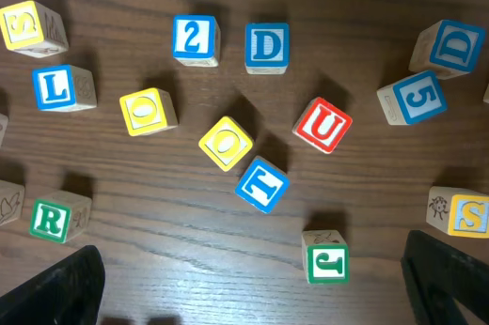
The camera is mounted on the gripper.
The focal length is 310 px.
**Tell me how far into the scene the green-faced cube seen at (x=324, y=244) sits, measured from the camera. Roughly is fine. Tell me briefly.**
Roughly 22 cm.

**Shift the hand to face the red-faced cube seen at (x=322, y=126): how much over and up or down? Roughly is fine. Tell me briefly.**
You'd go 5 cm to the right and 0 cm up.

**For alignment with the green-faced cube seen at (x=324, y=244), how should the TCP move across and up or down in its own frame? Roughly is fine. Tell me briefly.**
You'd move 6 cm to the right and 8 cm down.

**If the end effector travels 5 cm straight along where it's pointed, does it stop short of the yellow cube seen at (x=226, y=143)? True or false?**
true

